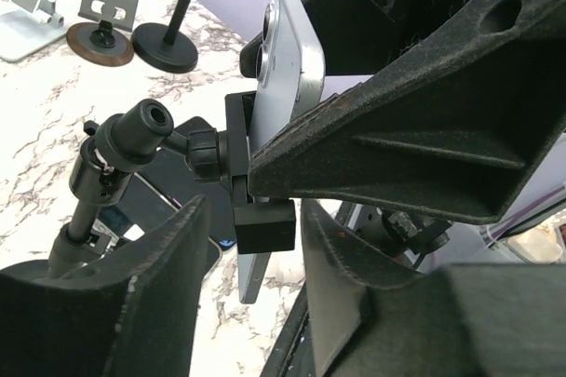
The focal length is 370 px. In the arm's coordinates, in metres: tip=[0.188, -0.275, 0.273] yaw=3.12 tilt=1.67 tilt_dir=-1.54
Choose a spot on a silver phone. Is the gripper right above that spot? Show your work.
Silver phone: pixel (289, 64)
Where the gripper would land: (254, 204)
Offset right in the image ≈ -0.017 m (measured in the arm's xy plane; from this camera angle, the point appears right of the landing spot)
Offset up in the image ≈ 0.008 m
Image right, in the arm's axes = (cos(yaw), sin(yaw)) = (cos(3.12), sin(3.12)) = (-1.000, 0.022)
Image up, in the arm's axes = (-sin(yaw), cos(yaw)) = (-0.022, -1.000)
Move = offset right × image right + offset up × image up = -0.017 × (-1.000, 0.022) + 0.008 × (-0.022, -1.000) = (0.017, -0.008) m
New position = tip + move = (0.188, -0.275) + (0.017, -0.008) = (0.205, -0.283) m
Distance to move = √(0.017² + (-0.008)²) = 0.019 m
Lined up (within 0.02 m)? 0.019 < 0.02, so yes
